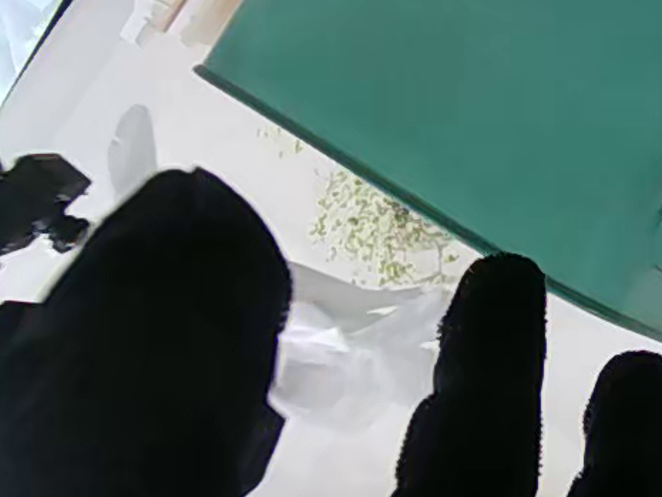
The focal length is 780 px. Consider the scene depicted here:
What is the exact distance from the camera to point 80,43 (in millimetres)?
1218

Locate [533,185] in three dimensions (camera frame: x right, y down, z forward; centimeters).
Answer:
(6.9, -2.2, 26.2)

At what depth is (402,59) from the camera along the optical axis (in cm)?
31.0

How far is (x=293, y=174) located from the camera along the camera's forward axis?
2.970 feet

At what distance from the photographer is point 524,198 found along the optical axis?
0.861 feet

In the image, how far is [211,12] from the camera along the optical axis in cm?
105.8

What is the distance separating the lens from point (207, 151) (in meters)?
1.003

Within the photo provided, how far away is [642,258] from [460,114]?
0.281ft

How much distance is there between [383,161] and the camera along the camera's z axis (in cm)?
29.8

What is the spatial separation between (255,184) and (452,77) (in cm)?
65.6

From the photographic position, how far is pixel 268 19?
367 millimetres

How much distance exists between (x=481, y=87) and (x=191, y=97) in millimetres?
800

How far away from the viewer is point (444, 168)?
282 millimetres

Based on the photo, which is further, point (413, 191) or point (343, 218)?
point (343, 218)

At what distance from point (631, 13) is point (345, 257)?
58.6cm

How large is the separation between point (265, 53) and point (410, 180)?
10.7cm

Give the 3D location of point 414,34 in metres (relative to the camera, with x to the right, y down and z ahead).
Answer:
(0.033, -0.083, 0.310)

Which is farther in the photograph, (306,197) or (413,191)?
(306,197)

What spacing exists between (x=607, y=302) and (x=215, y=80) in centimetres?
20.5

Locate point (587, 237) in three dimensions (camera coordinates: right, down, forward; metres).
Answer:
(0.088, -0.005, 0.260)
